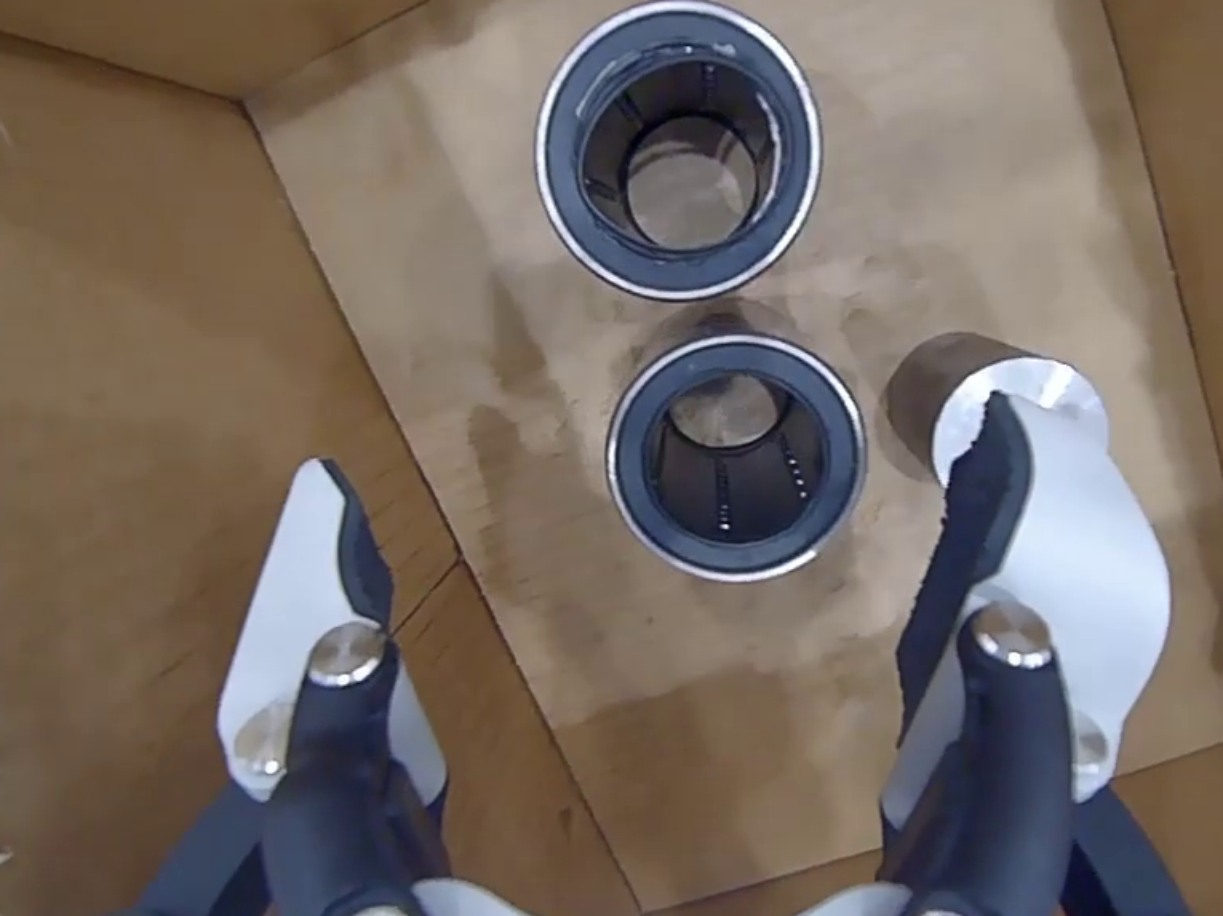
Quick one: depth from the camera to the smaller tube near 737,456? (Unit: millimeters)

About 205mm

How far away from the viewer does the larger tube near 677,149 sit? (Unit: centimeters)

About 19.5cm

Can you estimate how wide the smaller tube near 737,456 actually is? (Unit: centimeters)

About 5.0cm

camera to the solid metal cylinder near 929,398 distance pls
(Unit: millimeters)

About 174mm

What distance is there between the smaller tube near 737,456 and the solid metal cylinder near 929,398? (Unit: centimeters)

About 5.4cm

